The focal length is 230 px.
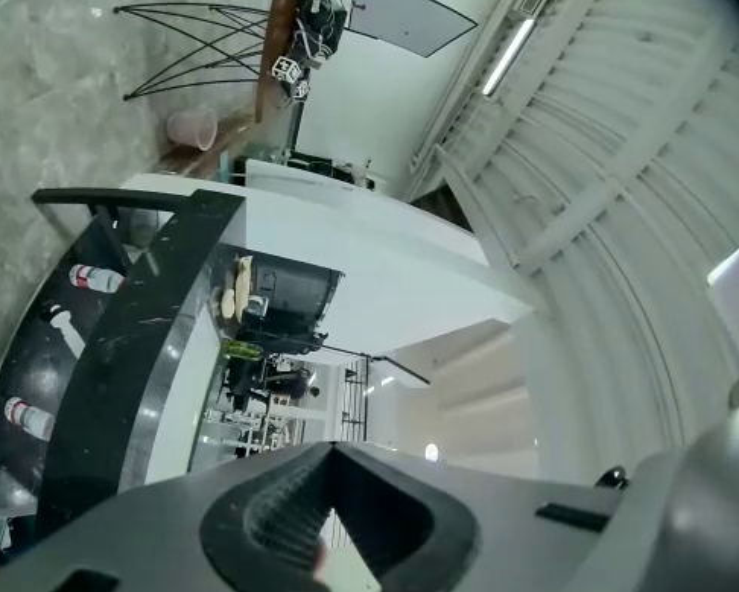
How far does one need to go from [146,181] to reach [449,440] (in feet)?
27.310

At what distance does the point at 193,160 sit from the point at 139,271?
4.326 feet

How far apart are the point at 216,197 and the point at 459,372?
7.641 meters

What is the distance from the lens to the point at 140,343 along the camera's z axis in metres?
0.262

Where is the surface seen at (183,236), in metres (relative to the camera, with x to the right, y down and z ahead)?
(-0.414, -0.151, 0.417)

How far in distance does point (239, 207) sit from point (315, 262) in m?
0.751

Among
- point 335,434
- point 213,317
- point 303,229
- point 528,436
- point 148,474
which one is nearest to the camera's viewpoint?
point 148,474

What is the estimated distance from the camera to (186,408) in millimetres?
401

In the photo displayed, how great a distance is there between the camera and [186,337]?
366mm

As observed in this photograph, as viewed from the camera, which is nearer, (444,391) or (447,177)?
(447,177)

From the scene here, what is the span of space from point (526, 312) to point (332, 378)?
6.104 metres

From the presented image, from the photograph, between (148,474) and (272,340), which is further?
(272,340)

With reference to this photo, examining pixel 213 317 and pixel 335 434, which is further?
pixel 335 434

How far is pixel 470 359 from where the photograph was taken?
6641 mm

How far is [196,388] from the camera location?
46.9 centimetres

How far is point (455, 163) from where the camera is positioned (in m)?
3.177

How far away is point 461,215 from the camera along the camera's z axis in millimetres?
2940

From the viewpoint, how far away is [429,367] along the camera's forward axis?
797.1cm

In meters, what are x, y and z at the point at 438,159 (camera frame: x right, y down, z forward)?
(1.213, -2.322, 3.692)

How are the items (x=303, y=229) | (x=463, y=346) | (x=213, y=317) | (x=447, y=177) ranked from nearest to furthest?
(x=213, y=317) → (x=303, y=229) → (x=447, y=177) → (x=463, y=346)

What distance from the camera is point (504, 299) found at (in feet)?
4.994

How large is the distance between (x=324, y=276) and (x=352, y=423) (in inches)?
246.91

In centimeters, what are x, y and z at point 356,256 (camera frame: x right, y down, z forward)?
(-6.8, -21.8, 126.2)
